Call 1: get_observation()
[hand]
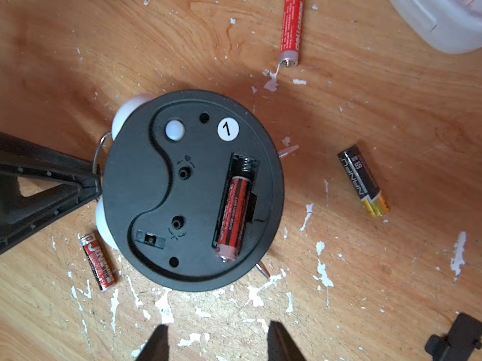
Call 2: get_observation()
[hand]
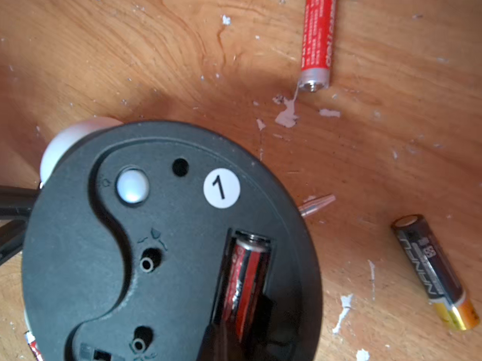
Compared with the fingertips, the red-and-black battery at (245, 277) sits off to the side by 0.8cm to the right.
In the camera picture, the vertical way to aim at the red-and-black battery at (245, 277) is up.
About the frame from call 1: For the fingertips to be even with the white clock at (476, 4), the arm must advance 11.8cm.
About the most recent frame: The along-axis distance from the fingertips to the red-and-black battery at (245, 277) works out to 0.6cm.
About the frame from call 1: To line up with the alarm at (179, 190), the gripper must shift left.
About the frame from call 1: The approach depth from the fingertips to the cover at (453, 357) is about 5.1cm.
